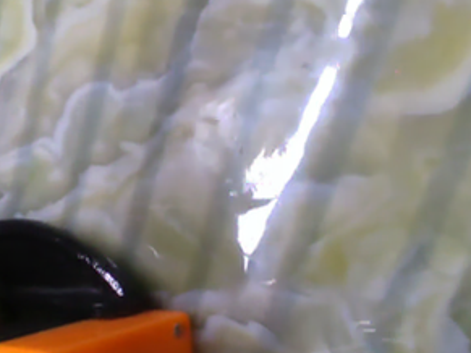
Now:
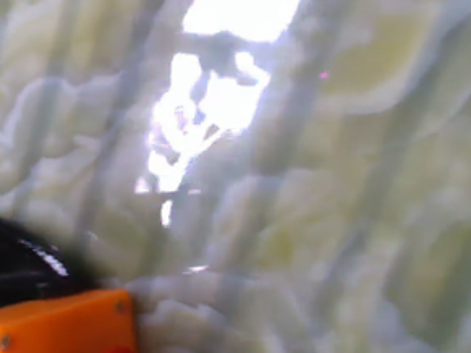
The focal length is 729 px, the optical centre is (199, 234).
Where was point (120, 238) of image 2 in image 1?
[168, 249]
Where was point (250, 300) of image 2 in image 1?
[302, 318]
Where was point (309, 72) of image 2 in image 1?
[362, 69]
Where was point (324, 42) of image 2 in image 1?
[379, 37]
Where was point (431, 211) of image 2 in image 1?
out of view
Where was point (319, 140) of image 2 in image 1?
[374, 144]
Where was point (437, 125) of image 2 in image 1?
out of view
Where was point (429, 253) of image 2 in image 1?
out of view
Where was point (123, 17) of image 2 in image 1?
[168, 16]
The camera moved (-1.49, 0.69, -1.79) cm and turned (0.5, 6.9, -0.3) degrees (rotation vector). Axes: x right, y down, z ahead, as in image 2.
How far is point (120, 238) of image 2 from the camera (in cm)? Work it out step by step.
In image 1: (168, 249)
Lens distortion: small
Without the rotation = (168, 249) rotated by (-0.5, -6.9, 0.3) degrees = (79, 255)
Shift in x = 79 - 120 = -41 px
Pixels from centre = 79 - 199 = -120 px
Depth = (focal length · move right - pixels from centre · move ahead) / shift = (729 · (-1.49) - (-120) · (-1.79)) / (-41) = (-1086.21 - 214.8) / (-41) = -1301.01 / (-41) = 31.7 cm
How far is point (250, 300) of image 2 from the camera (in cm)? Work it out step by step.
In image 1: (302, 318)
Lens distortion: small
Without the rotation = (302, 318) rotated by (-0.5, -6.9, 0.3) degrees = (213, 324)
Shift in x = 213 - 250 = -37 px
Pixels from centre = 213 - 199 = 14 px
Depth = (focal length · move right - pixels from centre · move ahead) / shift = (729 · (-1.49) - 14 · (-1.79)) / (-37) = (-1086.21 - (-25.06)) / (-37) = -1061.15 / (-37) = 28.7 cm
